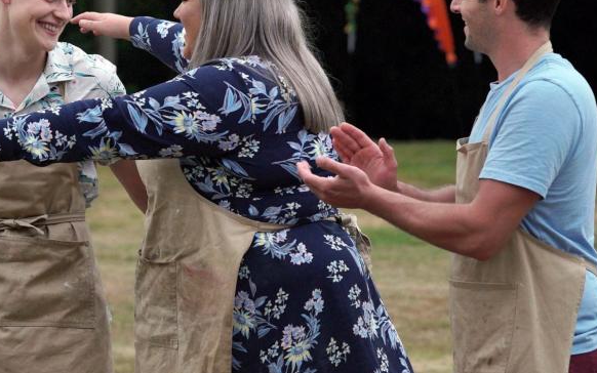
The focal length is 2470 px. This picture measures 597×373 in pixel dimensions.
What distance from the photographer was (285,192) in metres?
5.78

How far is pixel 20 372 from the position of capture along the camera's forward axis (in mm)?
6361

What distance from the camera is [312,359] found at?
5.74 meters

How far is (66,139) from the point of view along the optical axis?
17.6 feet

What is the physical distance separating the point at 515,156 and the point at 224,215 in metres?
1.05

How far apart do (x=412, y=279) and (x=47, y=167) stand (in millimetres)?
9817

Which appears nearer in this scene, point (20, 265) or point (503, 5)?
point (503, 5)

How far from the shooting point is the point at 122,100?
17.8 ft

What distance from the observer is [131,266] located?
17.3 meters

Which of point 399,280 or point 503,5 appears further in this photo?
point 399,280

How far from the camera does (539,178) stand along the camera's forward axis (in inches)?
192

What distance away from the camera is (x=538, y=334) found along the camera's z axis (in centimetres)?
508

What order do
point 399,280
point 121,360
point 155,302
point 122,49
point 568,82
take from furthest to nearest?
1. point 122,49
2. point 399,280
3. point 121,360
4. point 155,302
5. point 568,82

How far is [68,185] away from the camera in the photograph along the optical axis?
6.51 metres

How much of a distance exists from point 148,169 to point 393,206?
110cm

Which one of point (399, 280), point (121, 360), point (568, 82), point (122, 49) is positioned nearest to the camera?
point (568, 82)

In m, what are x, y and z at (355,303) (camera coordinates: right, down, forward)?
(0.13, 0.28, 5.82)

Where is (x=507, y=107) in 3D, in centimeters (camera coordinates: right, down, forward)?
(43, -16, 505)

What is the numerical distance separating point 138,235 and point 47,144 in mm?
14417

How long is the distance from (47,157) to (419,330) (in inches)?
319

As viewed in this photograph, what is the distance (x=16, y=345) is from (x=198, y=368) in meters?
0.79

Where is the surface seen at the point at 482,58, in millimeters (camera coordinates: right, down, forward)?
(2912, -2020, 39088)

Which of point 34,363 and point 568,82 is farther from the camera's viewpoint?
point 34,363
